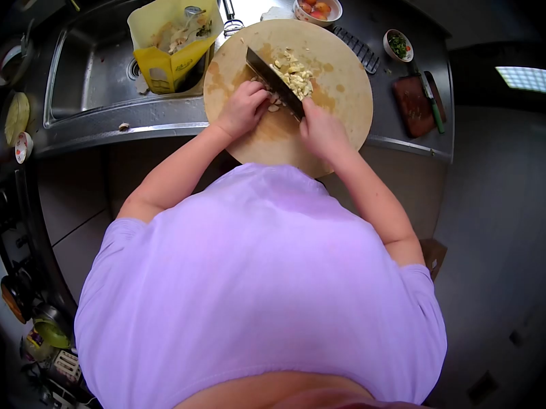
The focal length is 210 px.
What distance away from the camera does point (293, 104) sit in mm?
415

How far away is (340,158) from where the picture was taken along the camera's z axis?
1.035 feet

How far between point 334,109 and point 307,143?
16.4cm

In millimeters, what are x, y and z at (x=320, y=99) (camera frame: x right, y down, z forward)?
(106, -232, 420)

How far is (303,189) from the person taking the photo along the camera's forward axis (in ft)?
1.247

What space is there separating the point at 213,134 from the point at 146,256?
0.817 ft

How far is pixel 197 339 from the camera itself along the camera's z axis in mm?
120

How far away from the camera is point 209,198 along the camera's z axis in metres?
0.216

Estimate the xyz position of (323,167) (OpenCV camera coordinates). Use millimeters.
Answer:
(114, -83, 463)

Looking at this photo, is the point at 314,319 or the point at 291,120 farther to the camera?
the point at 291,120

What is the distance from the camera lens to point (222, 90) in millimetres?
386

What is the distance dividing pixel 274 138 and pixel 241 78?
0.498 ft

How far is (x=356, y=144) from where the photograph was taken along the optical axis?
0.464 metres

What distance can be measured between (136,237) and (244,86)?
1.033ft

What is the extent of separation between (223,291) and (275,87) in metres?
0.400

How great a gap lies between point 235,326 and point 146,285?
0.081 metres

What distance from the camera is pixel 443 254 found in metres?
1.485

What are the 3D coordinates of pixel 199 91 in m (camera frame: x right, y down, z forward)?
(-0.177, -0.276, 0.436)

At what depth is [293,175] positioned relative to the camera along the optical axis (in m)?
0.386
